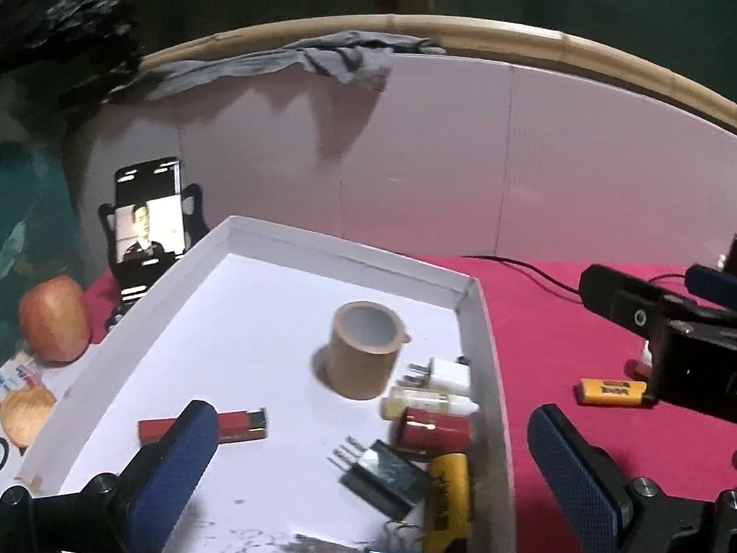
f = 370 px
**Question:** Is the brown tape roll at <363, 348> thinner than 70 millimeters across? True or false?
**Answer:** true

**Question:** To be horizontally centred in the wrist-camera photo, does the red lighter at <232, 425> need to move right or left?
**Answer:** right

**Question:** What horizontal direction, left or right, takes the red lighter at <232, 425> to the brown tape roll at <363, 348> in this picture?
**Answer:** right

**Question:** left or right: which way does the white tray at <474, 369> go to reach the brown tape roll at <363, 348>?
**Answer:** left

